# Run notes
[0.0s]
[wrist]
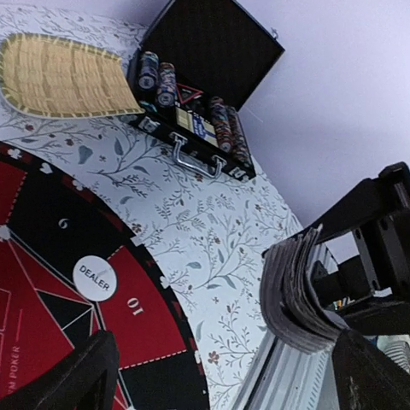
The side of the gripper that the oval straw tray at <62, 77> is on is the left.
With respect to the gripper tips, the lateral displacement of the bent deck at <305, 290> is 1.3 inches right.
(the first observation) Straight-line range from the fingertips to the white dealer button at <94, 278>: 8.3 inches.
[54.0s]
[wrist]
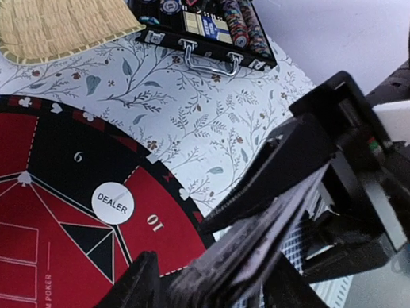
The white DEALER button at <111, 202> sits 8.3 inches from the gripper's fingertips.
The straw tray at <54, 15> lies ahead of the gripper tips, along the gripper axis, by 12.1 inches.
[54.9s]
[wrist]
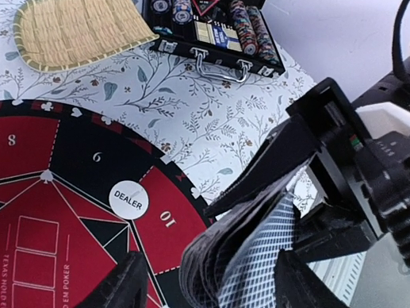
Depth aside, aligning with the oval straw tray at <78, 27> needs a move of 8.3 inches left and 2.7 inches up.
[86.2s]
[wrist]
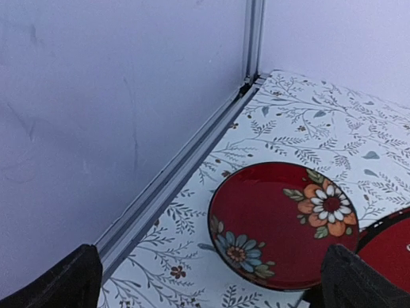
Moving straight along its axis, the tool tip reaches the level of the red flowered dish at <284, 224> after 5.2 inches.
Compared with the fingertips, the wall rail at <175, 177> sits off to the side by 1.9 inches left.
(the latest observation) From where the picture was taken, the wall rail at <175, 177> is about 13.4 inches away.
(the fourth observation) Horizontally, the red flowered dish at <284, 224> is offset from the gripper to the right.
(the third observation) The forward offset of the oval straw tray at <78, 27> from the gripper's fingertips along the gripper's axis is 13.5 inches.
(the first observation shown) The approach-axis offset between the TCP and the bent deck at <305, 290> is 0.9 inches.
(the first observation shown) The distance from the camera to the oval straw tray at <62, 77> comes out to 13.4 inches.
